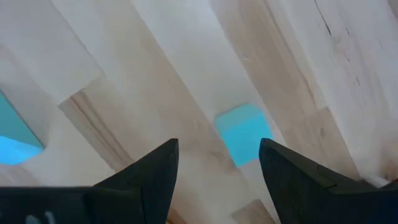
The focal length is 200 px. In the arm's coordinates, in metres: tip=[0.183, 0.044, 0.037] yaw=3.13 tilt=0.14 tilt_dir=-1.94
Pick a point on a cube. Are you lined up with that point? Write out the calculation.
Cube: pixel (242, 133)
Spot straight below the gripper: (212, 124)
Error right in the picture ~ 0.019 m
Error up in the picture ~ -0.002 m
Picture right, in the arm's axes = (cos(yaw), sin(yaw)) = (cos(3.13), sin(3.13)) = (-1.000, 0.012)
Picture up, in the arm's axes = (-sin(yaw), cos(yaw)) = (-0.012, -1.000)
Move = error right * picture right + error up * picture up = 0.019 * (-1.000, 0.012) + (-0.002) * (-0.012, -1.000) = (-0.019, 0.002) m
Goal = tip + move = (0.183, 0.044) + (-0.019, 0.002) = (0.164, 0.046) m
Length of the move = sqrt((-0.019)**2 + 0.002**2) = 0.019 m
Lined up (within 0.02 m)? 0.019 < 0.02, so yes
